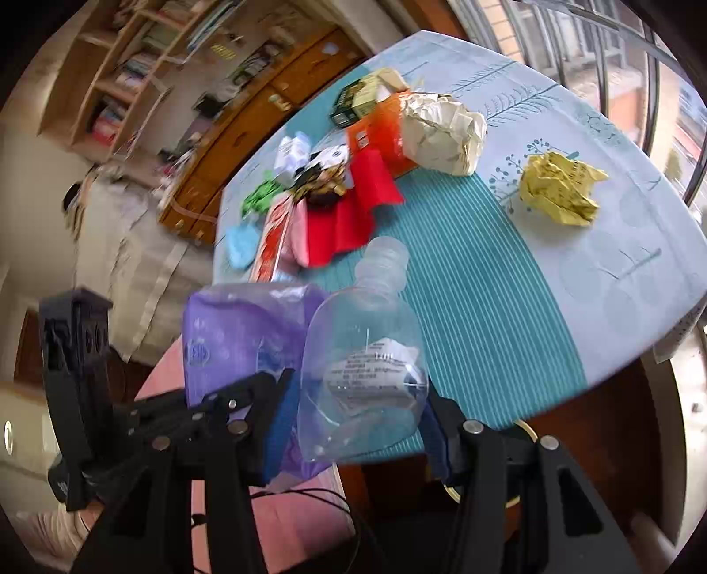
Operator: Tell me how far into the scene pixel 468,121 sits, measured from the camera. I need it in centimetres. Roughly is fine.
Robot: 17 centimetres
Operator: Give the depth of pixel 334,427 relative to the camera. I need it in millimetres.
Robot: 104 millimetres
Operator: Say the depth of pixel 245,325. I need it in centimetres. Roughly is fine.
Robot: 15 centimetres
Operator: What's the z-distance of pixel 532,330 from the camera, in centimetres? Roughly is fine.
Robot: 16 centimetres
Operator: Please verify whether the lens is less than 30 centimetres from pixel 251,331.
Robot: yes
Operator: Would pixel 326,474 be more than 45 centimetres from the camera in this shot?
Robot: yes
